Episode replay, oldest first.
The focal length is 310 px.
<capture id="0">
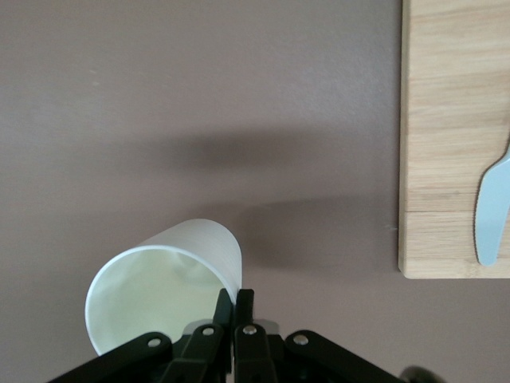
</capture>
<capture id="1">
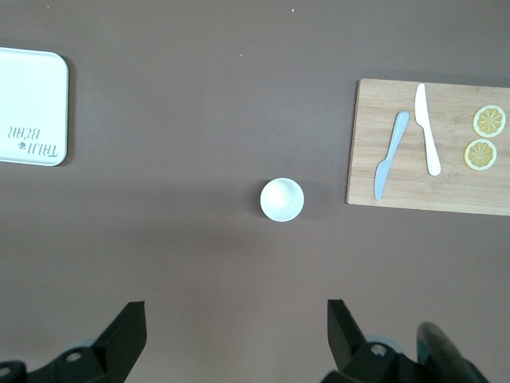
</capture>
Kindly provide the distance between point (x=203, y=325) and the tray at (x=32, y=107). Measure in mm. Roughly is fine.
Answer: 564 millimeters
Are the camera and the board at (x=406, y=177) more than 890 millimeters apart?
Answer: no
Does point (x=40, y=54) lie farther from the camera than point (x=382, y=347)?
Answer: yes
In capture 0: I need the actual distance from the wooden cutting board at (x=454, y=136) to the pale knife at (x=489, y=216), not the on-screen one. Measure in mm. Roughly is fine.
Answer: 63 millimeters
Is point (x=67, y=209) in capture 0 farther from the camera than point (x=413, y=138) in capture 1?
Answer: no
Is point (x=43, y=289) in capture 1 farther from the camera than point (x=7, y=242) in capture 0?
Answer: yes
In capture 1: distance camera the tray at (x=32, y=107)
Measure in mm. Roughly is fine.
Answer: 607 millimeters
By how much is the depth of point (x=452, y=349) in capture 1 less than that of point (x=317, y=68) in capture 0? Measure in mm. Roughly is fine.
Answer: 101 millimeters
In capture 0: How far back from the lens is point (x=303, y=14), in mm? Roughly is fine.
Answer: 220 millimeters
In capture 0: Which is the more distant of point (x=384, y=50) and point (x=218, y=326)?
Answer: point (x=384, y=50)
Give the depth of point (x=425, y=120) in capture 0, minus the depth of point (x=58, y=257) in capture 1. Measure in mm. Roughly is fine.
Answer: -434 millimeters
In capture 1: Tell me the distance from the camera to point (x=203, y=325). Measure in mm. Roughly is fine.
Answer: 657 millimeters
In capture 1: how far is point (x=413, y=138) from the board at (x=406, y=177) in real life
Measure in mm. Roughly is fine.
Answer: 74 millimeters
